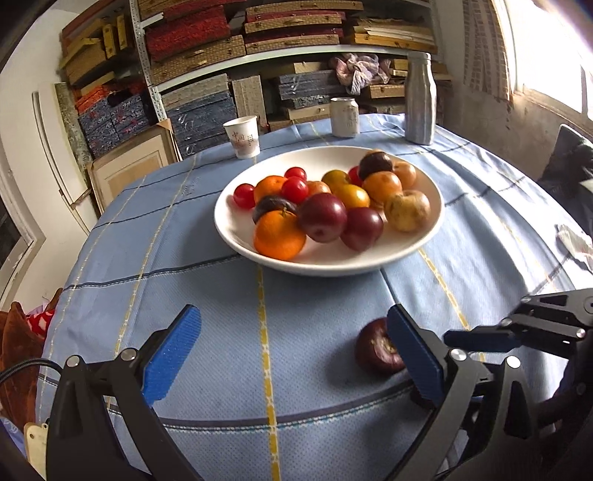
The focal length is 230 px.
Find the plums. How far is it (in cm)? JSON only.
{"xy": [322, 218], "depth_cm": 16.8}
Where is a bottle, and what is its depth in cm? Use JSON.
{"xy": [421, 100], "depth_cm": 34.2}
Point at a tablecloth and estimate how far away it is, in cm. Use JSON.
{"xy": [208, 281], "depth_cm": 21.3}
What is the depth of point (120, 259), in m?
0.264
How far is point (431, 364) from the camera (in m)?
0.063
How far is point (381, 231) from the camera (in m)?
0.184
